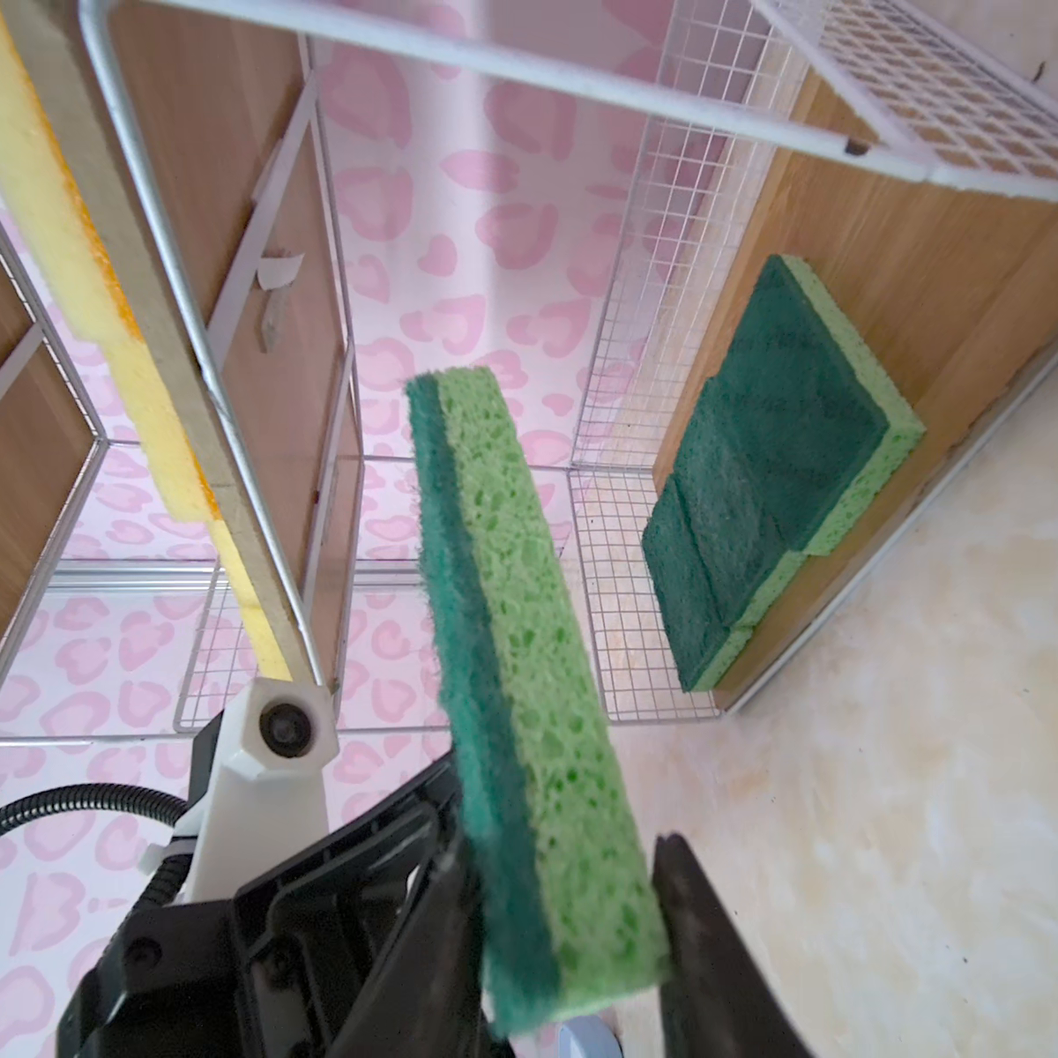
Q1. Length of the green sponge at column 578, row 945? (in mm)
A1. 114 mm

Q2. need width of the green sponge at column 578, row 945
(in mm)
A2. 25 mm

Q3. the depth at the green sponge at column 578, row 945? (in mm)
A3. 76 mm

